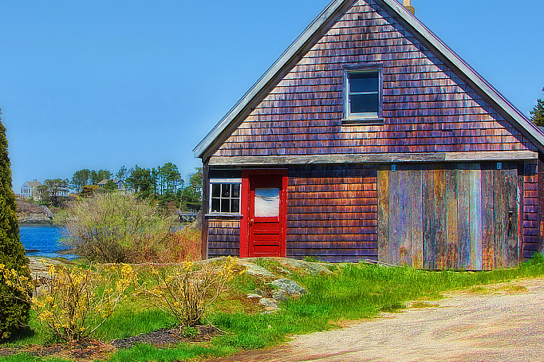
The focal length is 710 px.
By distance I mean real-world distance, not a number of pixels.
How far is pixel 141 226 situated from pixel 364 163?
762 centimetres

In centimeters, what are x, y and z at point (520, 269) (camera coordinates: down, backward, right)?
(207, -1721, 583)

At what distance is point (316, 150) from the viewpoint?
18.6 m

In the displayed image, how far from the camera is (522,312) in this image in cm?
1135

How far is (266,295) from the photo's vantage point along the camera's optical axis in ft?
43.2

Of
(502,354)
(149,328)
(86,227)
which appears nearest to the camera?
(502,354)

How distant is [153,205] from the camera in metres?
23.1

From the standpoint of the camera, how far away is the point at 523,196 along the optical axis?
1768 cm

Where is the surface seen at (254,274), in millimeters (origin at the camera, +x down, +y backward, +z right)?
(1868, -14230, -347)

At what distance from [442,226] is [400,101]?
3.30 m

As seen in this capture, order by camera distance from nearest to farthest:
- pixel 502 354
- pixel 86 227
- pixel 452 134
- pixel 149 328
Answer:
1. pixel 502 354
2. pixel 149 328
3. pixel 452 134
4. pixel 86 227

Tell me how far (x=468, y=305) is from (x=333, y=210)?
20.6ft

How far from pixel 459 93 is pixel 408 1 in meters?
3.68

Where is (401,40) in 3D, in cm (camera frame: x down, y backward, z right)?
(-362, -1842, 332)

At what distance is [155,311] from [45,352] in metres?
2.92

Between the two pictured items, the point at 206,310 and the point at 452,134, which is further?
the point at 452,134

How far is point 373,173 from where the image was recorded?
18.4 m

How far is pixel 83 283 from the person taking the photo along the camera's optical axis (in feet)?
31.6

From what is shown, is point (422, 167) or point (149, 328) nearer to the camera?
point (149, 328)

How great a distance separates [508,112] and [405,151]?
2584 mm

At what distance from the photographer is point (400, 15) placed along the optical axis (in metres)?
18.4

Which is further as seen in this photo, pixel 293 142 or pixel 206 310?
pixel 293 142

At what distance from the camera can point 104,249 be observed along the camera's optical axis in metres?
21.6
